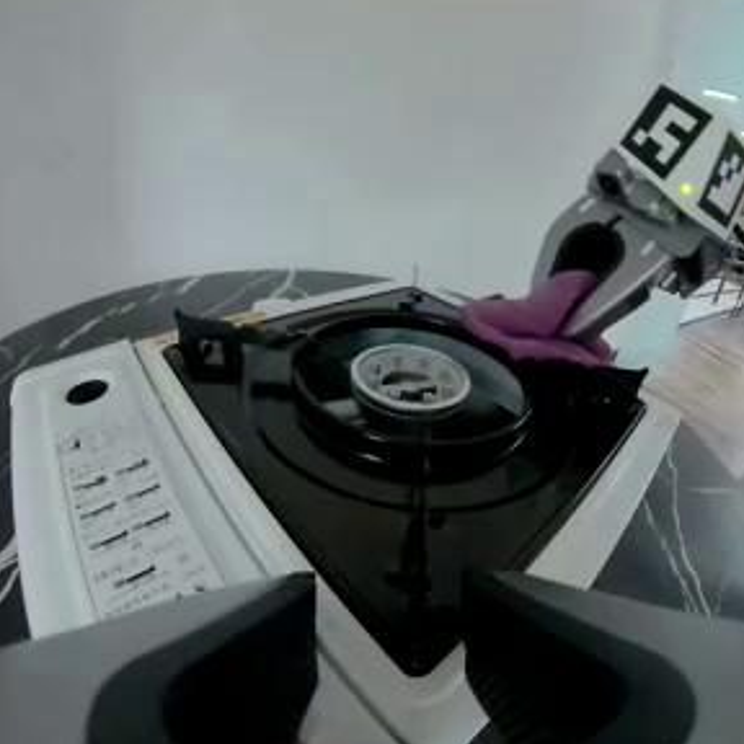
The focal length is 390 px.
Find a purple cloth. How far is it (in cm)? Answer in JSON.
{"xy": [525, 326], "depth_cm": 26.8}
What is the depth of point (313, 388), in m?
0.199
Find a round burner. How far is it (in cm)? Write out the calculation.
Pixel: (393, 378)
Edges: (352, 381), (468, 381)
Apparent size = 468 - 352 = 116 px
Physical size ~ 6.6 cm
Distance from the camera = focal length * physical size / apparent size = 390 * 6.6 / 116 = 22.2 cm
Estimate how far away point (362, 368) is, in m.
0.222
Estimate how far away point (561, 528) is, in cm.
14.2
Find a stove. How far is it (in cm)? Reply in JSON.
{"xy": [352, 443], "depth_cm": 16.6}
